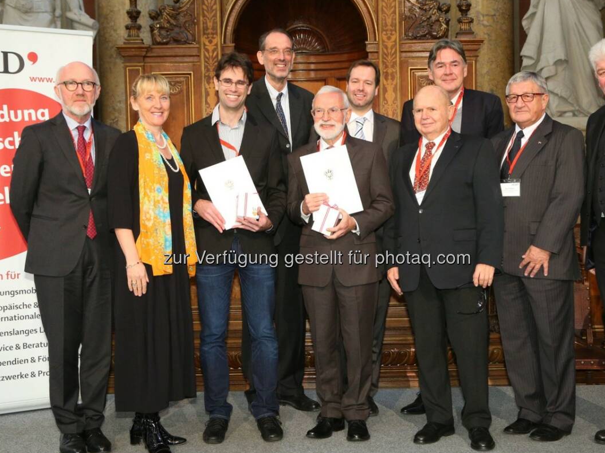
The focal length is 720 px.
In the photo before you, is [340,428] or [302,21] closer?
[340,428]

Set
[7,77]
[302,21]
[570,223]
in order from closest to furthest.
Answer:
[570,223] → [7,77] → [302,21]

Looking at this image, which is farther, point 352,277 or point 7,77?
point 7,77

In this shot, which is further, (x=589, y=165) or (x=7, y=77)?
(x=7, y=77)

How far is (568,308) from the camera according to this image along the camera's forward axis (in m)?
3.26

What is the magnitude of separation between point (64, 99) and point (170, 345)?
47.2 inches

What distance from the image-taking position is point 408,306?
3.33 meters

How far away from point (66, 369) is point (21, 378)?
91cm

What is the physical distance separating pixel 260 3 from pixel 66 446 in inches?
176

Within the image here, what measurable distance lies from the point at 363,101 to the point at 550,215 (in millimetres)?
1121

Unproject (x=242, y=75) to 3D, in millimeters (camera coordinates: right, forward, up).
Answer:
(-270, 3260, 683)

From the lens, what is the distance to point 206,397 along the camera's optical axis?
345cm

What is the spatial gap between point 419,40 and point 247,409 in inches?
130

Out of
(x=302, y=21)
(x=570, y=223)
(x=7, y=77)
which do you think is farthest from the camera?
(x=302, y=21)

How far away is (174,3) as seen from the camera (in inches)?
227

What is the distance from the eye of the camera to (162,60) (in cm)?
582

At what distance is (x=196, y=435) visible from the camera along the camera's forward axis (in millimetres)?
3447

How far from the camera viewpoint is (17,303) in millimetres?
4008

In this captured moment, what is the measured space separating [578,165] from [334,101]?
113cm

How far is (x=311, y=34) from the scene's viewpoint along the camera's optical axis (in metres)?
6.73

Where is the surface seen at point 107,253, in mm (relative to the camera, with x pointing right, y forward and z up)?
(-878, 3292, -120)

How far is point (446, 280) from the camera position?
3.13 meters

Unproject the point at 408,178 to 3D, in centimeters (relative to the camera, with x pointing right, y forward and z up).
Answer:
(48, 328, 22)
